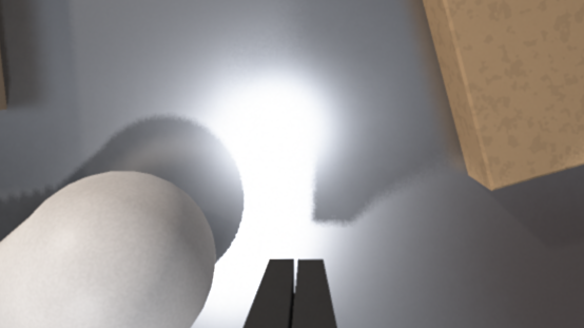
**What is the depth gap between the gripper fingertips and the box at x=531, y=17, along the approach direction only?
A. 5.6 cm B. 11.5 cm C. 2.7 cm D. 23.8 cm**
C

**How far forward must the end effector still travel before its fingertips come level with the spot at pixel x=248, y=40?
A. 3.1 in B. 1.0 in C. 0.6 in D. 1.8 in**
D

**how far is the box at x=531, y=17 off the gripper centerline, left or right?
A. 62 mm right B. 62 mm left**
A

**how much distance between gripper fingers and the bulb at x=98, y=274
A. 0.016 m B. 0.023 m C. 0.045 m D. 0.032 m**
C

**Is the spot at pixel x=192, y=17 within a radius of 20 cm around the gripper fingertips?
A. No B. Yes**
B

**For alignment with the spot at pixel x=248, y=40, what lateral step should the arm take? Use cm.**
1.7 cm left

